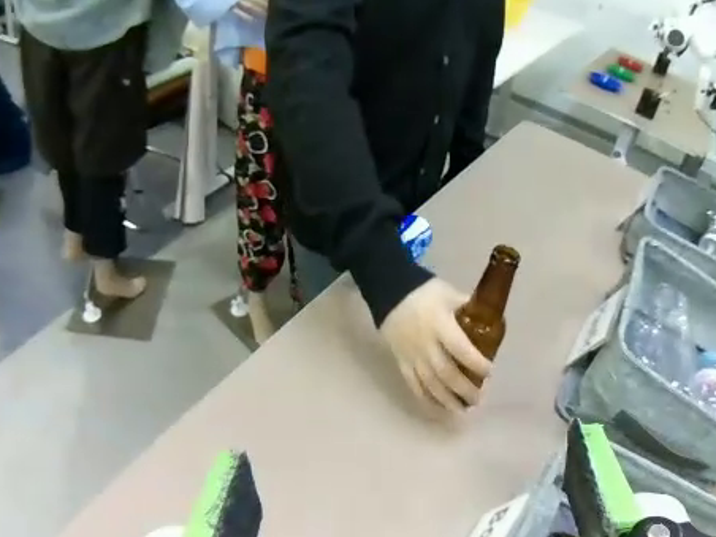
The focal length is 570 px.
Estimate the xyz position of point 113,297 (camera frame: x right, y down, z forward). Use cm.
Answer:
(-82.6, 8.8, 181.8)

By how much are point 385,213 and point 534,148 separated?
0.659 metres

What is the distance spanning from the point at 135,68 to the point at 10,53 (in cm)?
312.1

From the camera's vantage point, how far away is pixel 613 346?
1.768ft

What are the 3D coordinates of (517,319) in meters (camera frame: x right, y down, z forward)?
(0.204, 0.064, 0.714)

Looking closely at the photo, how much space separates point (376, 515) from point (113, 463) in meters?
1.166

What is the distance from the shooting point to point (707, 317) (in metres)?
0.713

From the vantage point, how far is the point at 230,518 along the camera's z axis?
0.114 m

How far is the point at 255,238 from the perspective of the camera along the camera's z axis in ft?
4.949

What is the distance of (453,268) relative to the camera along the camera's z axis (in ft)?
2.545

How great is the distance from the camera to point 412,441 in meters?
0.551

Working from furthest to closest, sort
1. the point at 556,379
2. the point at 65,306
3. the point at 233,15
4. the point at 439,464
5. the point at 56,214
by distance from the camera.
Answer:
the point at 56,214 → the point at 65,306 → the point at 233,15 → the point at 556,379 → the point at 439,464

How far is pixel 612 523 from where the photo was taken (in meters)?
0.095

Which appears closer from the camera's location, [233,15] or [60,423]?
[233,15]

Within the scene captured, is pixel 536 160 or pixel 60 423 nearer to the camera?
pixel 536 160

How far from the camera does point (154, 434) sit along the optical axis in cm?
147.9

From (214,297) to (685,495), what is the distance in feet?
5.524

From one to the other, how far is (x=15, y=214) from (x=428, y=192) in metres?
1.910

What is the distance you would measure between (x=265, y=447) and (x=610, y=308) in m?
0.431

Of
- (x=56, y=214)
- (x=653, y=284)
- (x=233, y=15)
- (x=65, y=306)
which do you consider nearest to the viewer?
(x=653, y=284)

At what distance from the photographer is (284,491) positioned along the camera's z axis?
1.604 feet

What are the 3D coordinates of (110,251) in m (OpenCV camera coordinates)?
(-0.749, -0.059, 1.628)
